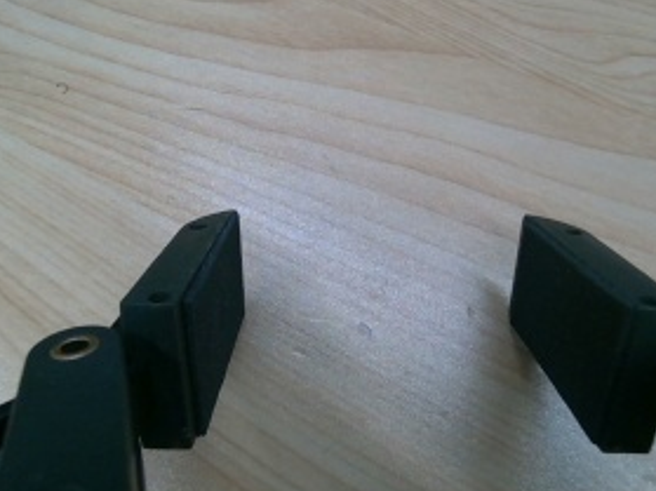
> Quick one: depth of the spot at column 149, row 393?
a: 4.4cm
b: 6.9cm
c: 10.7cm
b
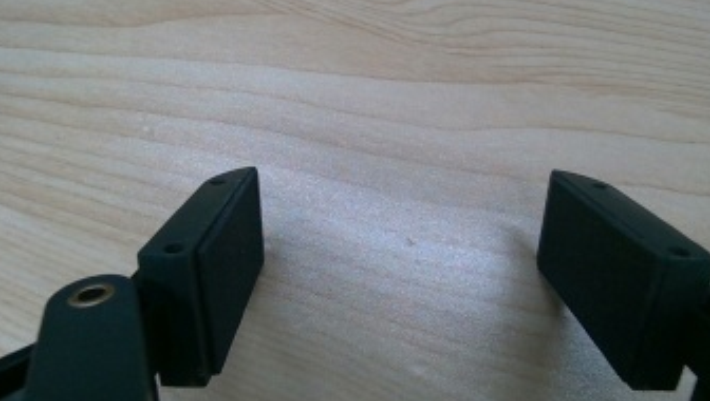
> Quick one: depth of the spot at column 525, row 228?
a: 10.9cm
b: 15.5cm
a
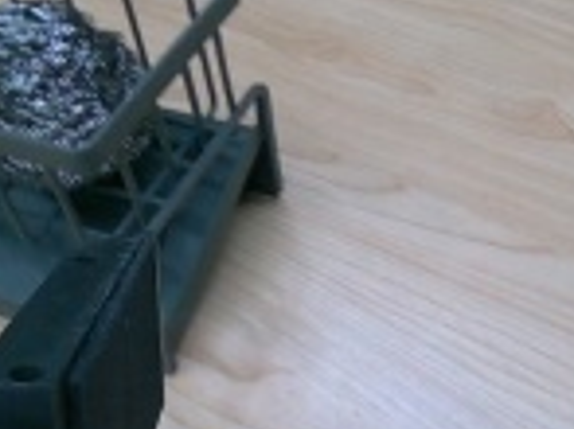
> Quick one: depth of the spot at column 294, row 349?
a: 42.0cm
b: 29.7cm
b
